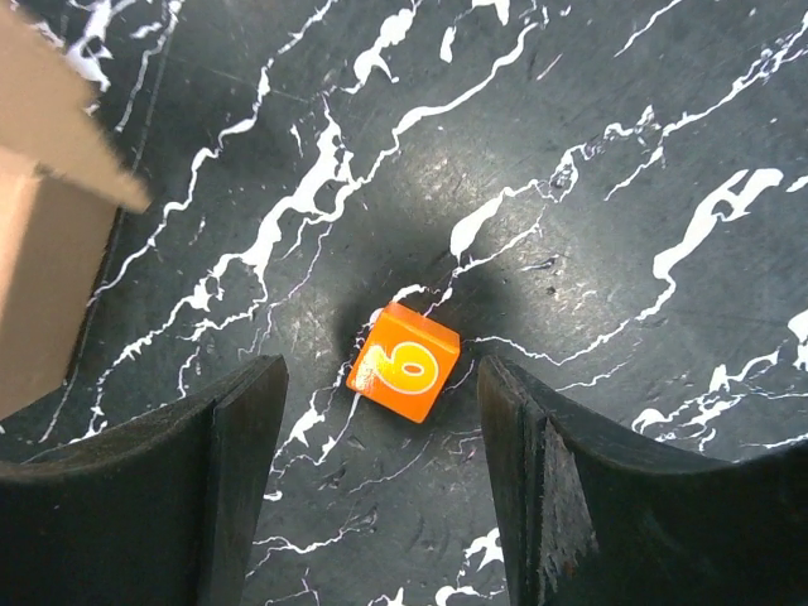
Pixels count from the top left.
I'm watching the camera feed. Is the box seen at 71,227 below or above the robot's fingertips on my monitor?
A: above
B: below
A: above
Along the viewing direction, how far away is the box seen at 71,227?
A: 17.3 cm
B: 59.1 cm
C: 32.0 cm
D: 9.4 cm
A: 17.3 cm
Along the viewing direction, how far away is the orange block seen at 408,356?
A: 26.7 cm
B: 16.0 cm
B: 16.0 cm
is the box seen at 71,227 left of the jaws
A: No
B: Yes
B: Yes
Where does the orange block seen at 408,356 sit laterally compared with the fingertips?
Right 0.9 cm
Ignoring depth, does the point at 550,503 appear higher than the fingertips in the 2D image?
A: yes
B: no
B: no
